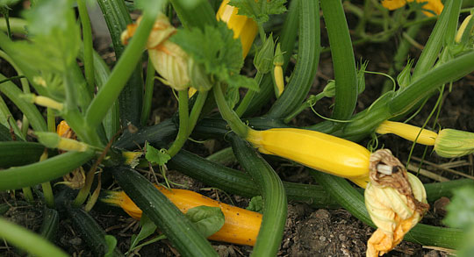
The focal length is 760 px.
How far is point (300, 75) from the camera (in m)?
1.192
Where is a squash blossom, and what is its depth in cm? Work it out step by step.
Pixel: (391, 202)
Endpoints: (389, 150), (390, 250)
Span in pixels = √((390 - 389)² + (250 - 150)²) = 100 px
Real span ≈ 12.8 cm
Distance from the camera = focal length × real span / span in pixels = 760 × 12.8 / 100 = 97.3 cm
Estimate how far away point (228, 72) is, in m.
0.918
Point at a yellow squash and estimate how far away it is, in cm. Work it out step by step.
Pixel: (314, 151)
Endpoints: (248, 133), (368, 165)
Span in pixels = √((368 - 248)² + (165 - 133)²) = 124 px
Real span ≈ 17.3 cm
Distance from the camera = focal length × real span / span in pixels = 760 × 17.3 / 124 = 106.0 cm
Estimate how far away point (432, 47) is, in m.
1.104
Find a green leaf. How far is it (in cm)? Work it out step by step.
Pixel: (212, 49)
Endpoints: (178, 31), (241, 65)
Span in pixels = √((241 - 178)² + (65 - 31)²) = 72 px
Real span ≈ 8.3 cm
Distance from the camera = focal length × real span / span in pixels = 760 × 8.3 / 72 = 87.6 cm
